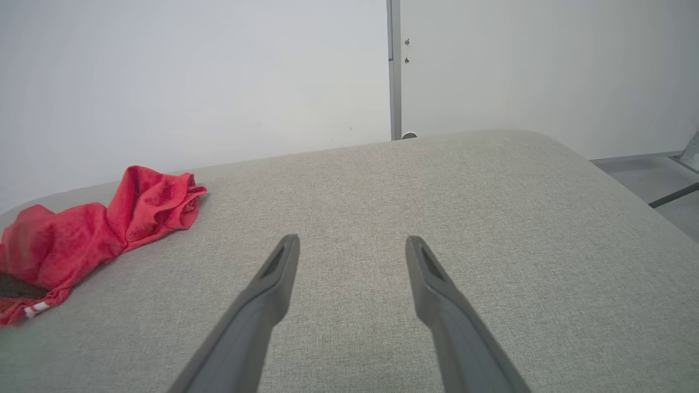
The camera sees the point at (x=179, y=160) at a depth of 27.2in.
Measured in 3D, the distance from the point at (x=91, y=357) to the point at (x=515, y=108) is 37.1in.
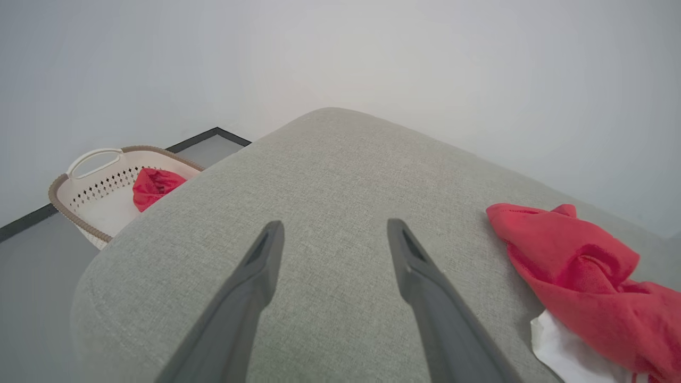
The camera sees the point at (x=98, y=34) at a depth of 20.1in.
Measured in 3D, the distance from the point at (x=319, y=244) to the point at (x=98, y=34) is 25.8in.
